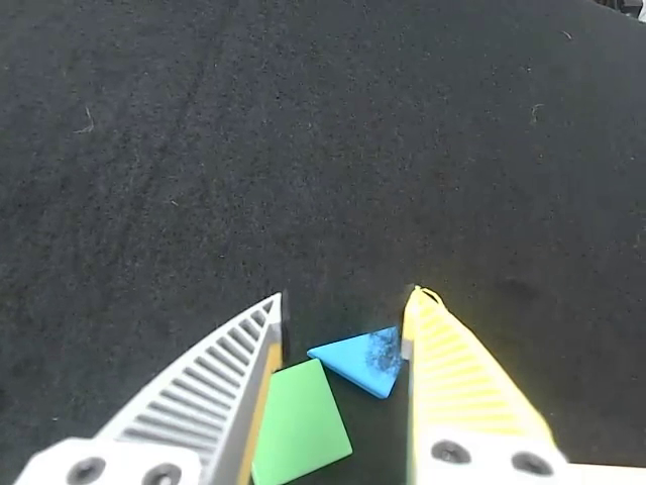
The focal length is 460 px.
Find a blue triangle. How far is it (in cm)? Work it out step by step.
Location: (366, 359)
Edge pixels: (351, 337), (364, 389)
Size in the image = √((364 - 351)² + (389 - 337)²) = 54 px
True size ≈ 2.0 cm
Depth = focal length · true size / size in the image = 460 · 2.0 / 54 = 17.0 cm
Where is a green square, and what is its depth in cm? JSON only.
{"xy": [304, 437], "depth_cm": 15.9}
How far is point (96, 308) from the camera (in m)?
0.173
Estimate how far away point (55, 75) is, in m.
0.211
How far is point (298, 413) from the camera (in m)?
0.162
